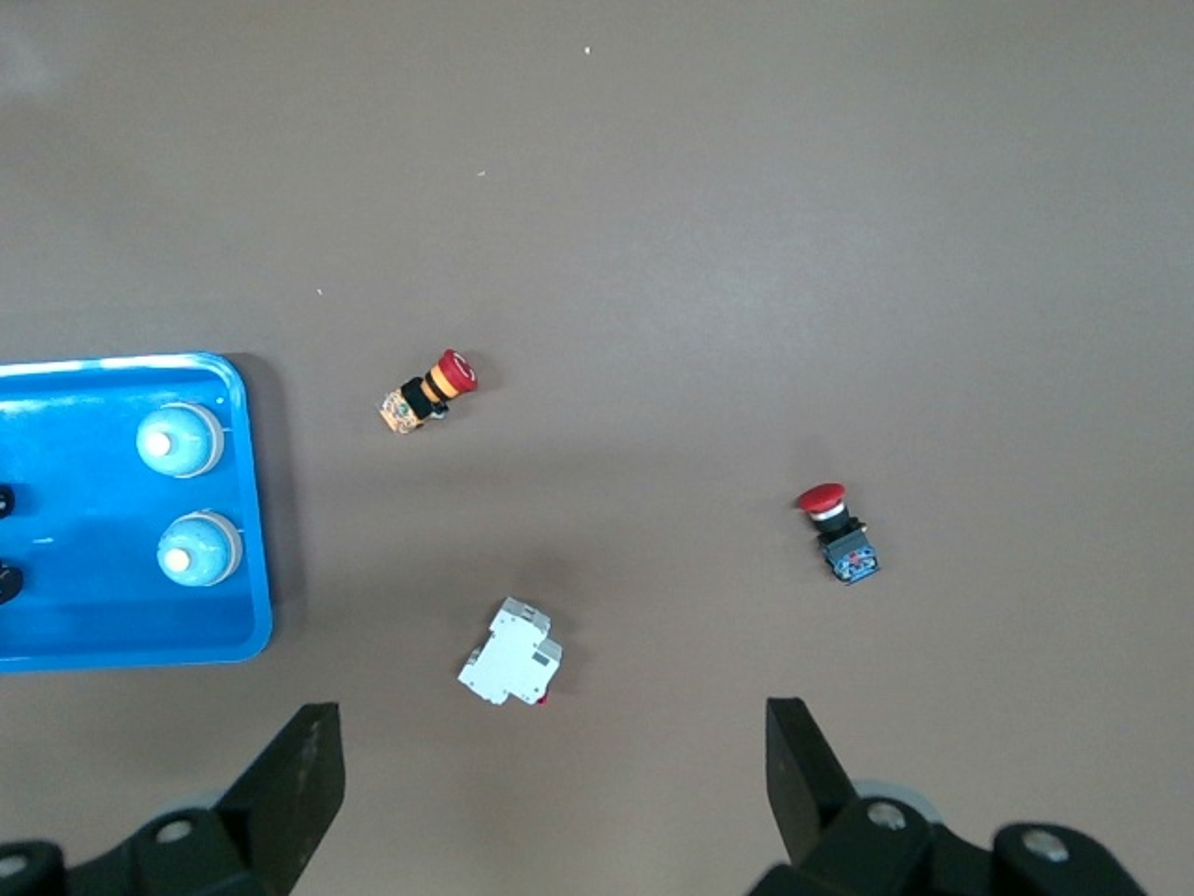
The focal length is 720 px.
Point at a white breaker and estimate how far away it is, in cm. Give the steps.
Position in the image: (515, 663)
Endpoints: (493, 701), (544, 615)
Size in pixels = sqrt((544 - 493)**2 + (701 - 615)**2) = 100 px
Actual size ~ 8.2 cm
Depth = focal length * actual size / size in pixels = 720 * 8.2 / 100 = 59.0 cm
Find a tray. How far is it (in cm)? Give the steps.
Position in the image: (97, 605)
Endpoints: (123, 358), (137, 666)
Size in pixels = sqrt((137 - 123)**2 + (666 - 358)**2) = 308 px
Actual size ~ 26.3 cm
Depth = focal length * actual size / size in pixels = 720 * 26.3 / 308 = 61.5 cm
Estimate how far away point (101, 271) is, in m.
0.61
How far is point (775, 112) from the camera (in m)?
0.57
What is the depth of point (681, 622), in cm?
62.2
